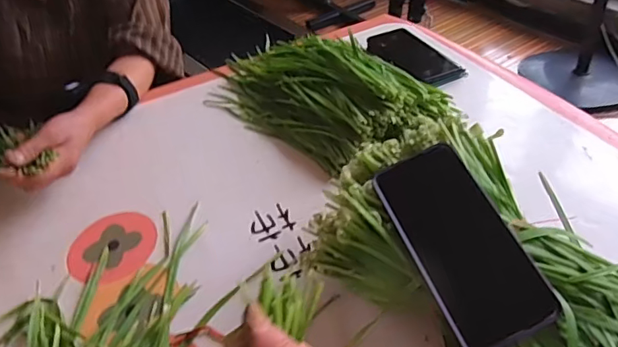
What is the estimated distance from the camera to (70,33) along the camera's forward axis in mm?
815

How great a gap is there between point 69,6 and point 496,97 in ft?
2.197

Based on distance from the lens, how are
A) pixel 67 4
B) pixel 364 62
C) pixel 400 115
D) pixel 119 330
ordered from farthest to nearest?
pixel 67 4 > pixel 364 62 > pixel 400 115 > pixel 119 330

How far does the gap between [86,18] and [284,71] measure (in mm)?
348

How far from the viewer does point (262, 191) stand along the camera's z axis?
603 millimetres

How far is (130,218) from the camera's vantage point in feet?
1.959

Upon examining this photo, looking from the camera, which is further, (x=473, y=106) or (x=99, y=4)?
(x=99, y=4)

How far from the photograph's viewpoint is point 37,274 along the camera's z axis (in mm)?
548

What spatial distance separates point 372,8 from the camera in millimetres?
2410

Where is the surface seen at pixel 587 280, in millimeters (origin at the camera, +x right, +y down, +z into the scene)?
(209, 79, 384)

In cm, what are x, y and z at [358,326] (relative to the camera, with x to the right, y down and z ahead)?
(4.4, 13.4, 46.3)

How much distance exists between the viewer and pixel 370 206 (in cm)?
44.1

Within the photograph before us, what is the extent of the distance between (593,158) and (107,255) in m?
0.555

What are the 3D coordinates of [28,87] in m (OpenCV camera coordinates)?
(-0.456, -0.141, 0.833)

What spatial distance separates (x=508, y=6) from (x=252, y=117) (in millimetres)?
2035

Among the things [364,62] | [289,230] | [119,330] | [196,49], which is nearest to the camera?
[119,330]

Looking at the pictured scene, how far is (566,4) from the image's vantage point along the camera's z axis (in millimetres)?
2047

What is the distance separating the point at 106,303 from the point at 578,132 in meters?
0.555

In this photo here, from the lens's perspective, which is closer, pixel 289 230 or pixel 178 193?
pixel 289 230

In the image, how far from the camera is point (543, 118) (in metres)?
0.638

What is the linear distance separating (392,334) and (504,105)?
1.243 ft

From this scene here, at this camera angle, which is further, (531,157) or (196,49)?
(196,49)

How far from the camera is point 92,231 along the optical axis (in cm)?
58.7
